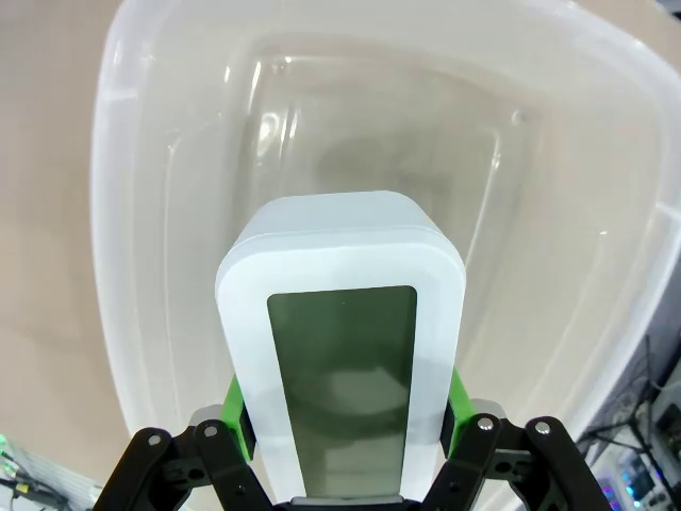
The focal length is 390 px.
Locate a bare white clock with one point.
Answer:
(342, 351)

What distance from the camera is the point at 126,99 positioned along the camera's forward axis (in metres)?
0.19

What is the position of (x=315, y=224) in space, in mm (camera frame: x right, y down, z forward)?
(-6, -10, 98)

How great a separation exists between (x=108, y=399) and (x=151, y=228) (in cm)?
19.2

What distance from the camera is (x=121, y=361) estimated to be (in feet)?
0.90

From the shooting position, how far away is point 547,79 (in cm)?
17.4

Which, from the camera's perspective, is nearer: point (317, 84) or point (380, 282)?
point (380, 282)

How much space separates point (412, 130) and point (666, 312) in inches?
71.23

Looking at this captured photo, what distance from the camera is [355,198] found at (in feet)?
0.39

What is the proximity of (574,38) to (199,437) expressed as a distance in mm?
254

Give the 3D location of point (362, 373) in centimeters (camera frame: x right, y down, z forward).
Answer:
(0.6, 3.0, 10.3)

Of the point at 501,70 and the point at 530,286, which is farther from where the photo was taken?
the point at 530,286

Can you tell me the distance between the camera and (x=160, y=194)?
214mm

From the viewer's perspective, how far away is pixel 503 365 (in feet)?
0.82

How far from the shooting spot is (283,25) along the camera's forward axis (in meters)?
0.17

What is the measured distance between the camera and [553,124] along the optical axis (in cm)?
18.2

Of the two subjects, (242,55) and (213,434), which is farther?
(242,55)

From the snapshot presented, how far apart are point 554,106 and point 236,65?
17.4 centimetres
